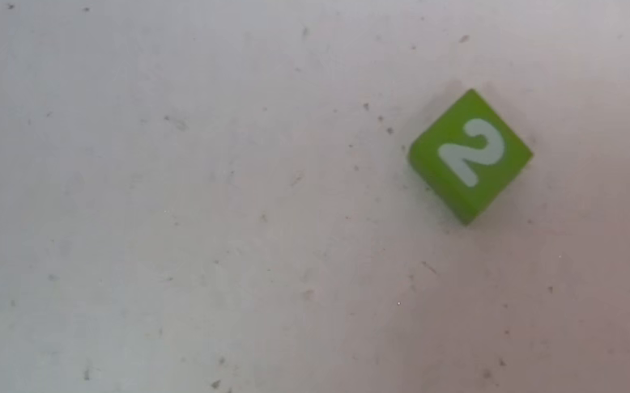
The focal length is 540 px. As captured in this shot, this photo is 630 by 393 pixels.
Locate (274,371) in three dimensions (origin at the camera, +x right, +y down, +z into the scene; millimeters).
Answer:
(-12, 53, 178)

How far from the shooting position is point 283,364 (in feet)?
0.584

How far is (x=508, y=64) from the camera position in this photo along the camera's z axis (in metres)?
0.196

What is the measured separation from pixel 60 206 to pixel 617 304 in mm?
186

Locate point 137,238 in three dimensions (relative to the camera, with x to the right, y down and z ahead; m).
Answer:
(-0.053, 0.014, 0.194)

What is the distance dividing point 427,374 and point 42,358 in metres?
0.117

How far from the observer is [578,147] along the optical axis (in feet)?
0.605

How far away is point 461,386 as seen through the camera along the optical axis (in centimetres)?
16.9

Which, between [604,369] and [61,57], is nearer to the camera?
[604,369]

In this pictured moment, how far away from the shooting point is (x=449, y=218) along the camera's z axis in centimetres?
18.3

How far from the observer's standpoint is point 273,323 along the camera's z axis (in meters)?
0.182

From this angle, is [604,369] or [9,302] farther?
[9,302]

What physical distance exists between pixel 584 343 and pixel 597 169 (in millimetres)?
59

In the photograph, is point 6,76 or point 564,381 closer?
point 564,381

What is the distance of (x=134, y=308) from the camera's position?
0.618 ft

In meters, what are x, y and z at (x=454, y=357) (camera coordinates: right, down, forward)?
(0.046, 0.050, 0.171)

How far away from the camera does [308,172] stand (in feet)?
0.634

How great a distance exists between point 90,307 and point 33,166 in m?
0.047

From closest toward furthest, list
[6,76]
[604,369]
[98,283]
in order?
[604,369] < [98,283] < [6,76]

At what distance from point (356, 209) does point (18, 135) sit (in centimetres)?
10.9

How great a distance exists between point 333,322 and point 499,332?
55mm

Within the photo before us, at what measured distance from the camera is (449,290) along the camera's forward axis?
0.177 meters

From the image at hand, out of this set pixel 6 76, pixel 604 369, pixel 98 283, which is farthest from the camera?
pixel 6 76
